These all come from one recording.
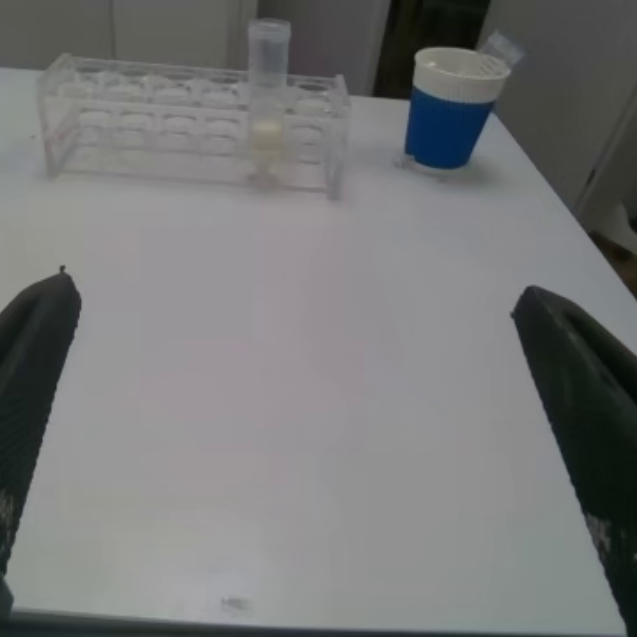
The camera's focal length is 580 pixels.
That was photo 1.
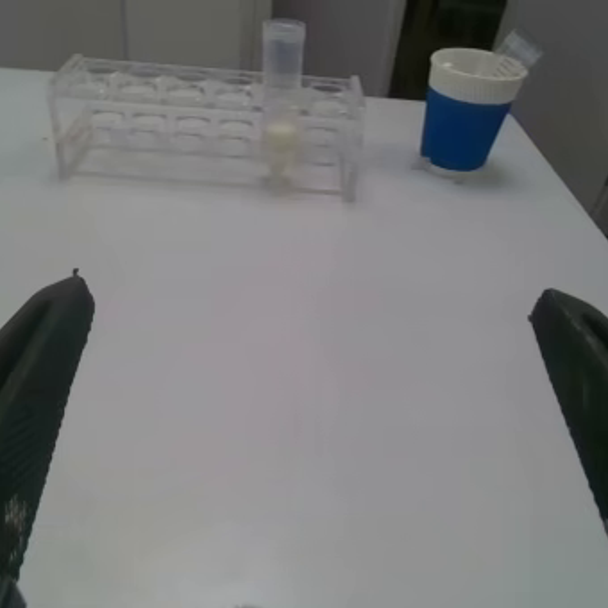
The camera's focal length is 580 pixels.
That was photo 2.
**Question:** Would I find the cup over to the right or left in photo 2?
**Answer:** Right.

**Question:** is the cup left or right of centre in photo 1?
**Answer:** Right.

